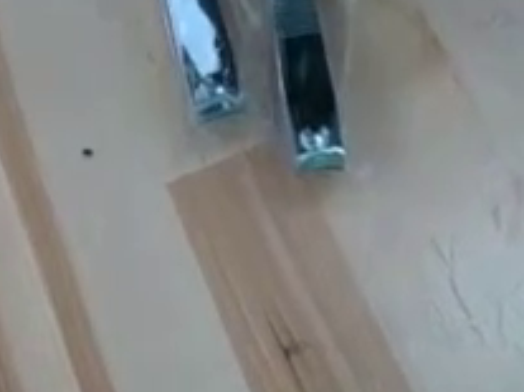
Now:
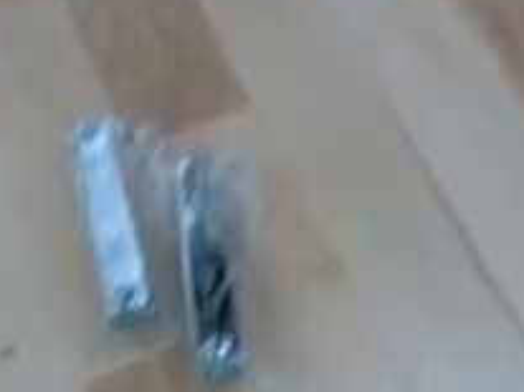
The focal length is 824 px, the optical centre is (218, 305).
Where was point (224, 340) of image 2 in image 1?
[318, 134]
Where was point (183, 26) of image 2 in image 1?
out of view
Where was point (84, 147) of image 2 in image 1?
out of view
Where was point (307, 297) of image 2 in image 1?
[409, 86]
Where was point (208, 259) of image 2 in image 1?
[301, 47]
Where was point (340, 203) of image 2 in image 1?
out of view
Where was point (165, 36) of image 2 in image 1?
out of view
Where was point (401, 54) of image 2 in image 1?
out of view
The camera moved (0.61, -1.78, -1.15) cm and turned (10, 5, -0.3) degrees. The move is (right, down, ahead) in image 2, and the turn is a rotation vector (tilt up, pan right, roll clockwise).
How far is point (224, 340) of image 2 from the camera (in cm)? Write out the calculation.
In image 1: (318, 134)
Lens distortion: small
Without the rotation = (318, 134) rotated by (-10, -5, 0.3) degrees = (245, 281)
Shift in y = 281 − 340 = -59 px
Pixels from centre = 281 − 305 = -24 px
Depth = (focal length × move down − pixels from centre × move ahead) ÷ shift = (824 × (-1.78) − (-24) × (-1.15)) ÷ (-59) = (-1466.72 − 27.6) ÷ (-59) = -1494.32 ÷ (-59) = 25.3 cm
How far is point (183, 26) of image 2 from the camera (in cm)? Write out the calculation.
In image 1: out of view, so can't triangulate
Estimated depth ≈ 30.5 cm
